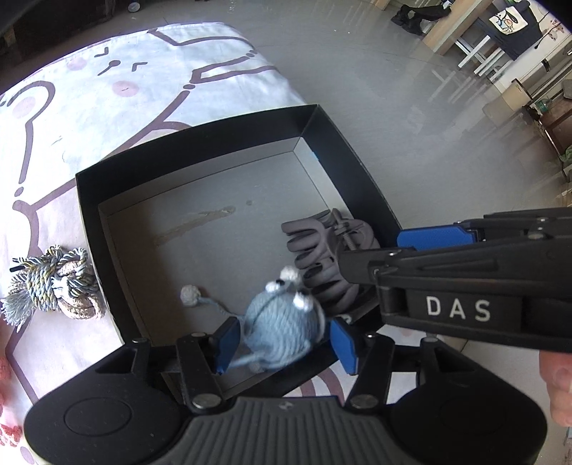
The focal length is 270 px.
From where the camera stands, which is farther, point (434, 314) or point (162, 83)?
point (162, 83)

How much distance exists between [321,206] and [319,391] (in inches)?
6.62

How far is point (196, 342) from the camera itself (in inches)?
3.76

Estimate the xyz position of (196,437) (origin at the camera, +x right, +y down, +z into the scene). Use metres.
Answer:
(-0.019, 0.038, 0.046)

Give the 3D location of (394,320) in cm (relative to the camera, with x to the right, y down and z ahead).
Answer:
(3.8, 2.0, 8.5)

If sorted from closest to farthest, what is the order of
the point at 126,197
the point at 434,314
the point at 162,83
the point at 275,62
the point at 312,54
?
the point at 434,314 → the point at 126,197 → the point at 162,83 → the point at 275,62 → the point at 312,54

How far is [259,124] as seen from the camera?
0.192 meters

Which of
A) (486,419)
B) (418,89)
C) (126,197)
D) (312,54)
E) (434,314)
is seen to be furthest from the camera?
(418,89)

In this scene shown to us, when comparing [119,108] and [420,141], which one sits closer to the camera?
[119,108]

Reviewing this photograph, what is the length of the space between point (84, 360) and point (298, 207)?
22.9 centimetres

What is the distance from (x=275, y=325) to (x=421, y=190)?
22.77 inches

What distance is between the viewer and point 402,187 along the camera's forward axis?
1.777 feet

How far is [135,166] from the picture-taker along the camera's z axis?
158 millimetres

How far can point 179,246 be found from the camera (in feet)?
0.656

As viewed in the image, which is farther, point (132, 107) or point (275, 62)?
point (275, 62)

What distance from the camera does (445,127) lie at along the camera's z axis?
721 millimetres

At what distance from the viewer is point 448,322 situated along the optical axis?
66mm

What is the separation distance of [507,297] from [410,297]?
33 millimetres

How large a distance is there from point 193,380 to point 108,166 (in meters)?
0.151

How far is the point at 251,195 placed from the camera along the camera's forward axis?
0.230 m

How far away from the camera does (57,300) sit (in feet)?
0.468

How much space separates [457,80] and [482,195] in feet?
3.107

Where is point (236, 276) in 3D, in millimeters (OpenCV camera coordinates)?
(-38, 12, 207)
